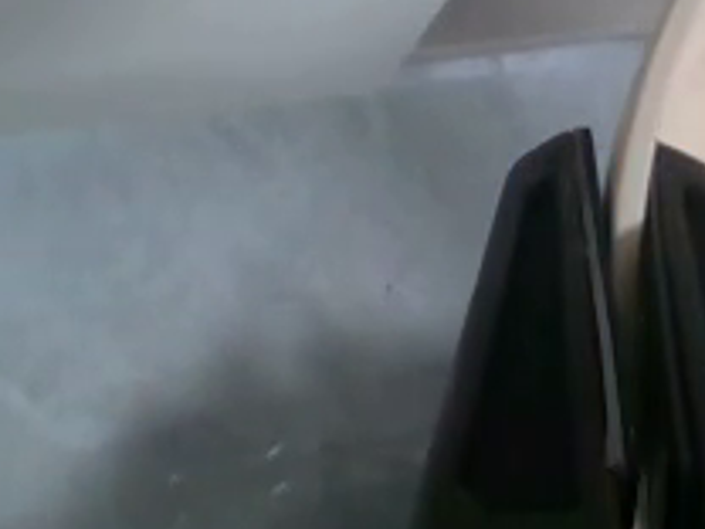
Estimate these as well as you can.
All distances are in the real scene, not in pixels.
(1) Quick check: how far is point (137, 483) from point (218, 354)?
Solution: 9.6 centimeters
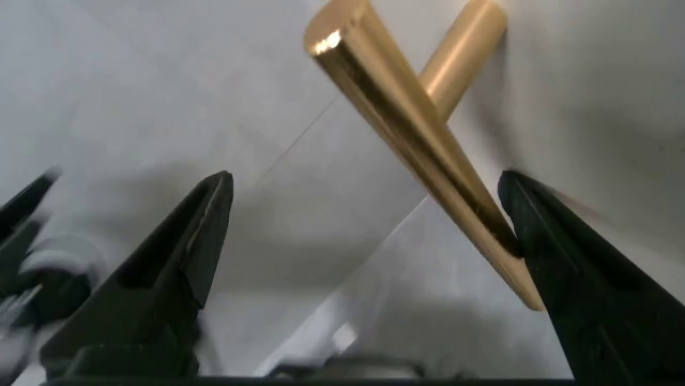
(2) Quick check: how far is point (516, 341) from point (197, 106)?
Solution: 68.0 centimeters
